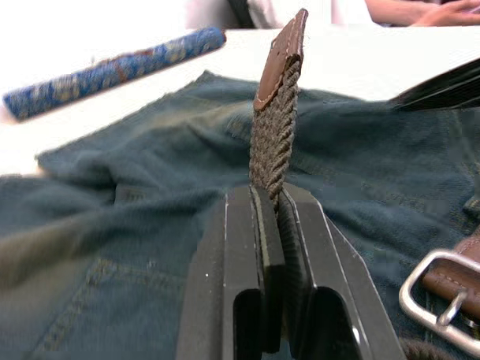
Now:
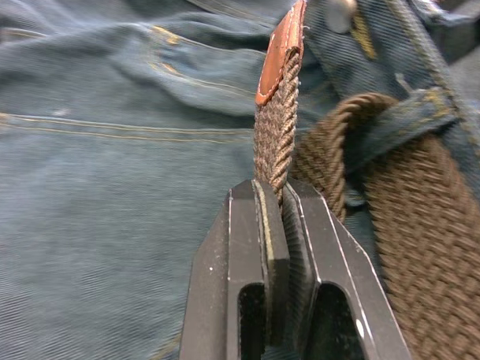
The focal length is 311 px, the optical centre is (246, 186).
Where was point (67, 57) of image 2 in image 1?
[162, 215]
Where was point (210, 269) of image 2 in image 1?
on the gripper
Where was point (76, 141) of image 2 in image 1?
[160, 296]
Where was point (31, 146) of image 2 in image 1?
[126, 296]
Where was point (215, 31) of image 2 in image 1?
hidden
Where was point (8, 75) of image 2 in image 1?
[117, 228]
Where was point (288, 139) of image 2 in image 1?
moved
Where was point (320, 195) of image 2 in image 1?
on the gripper
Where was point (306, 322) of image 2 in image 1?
on the gripper
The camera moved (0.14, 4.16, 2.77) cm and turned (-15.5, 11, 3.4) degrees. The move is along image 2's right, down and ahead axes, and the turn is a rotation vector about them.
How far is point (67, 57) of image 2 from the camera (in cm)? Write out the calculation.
Same point in image 1: (162, 215)
Lens distortion: small
With the camera's turn undone = (162, 215) rotated by (15.5, -11, -3.4) degrees = (92, 136)
Parallax in y = 136 - 57 = 79 px
Pixels from centre = 136 - 186 = -50 px
Depth = (focal length × move down - pixels from centre × move ahead) / parallax = (311 × 4.16 - (-50) × 2.77) / 79 = (1293.76 - (-138.5)) / 79 = 1432.26 / 79 = 18.1 cm
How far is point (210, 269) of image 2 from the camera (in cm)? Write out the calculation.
Same point in image 1: it moves with the camera, so can't triangulate
Estimated depth ≈ 6.0 cm
